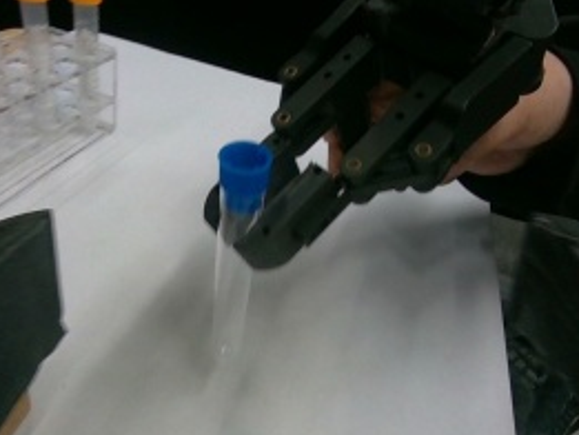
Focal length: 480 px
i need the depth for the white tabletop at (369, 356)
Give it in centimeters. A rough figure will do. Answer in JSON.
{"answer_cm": 27}
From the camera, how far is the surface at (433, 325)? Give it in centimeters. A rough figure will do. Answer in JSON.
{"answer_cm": 30}
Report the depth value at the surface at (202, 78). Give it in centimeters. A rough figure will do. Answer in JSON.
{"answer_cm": 53}
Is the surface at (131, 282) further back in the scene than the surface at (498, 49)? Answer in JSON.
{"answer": true}
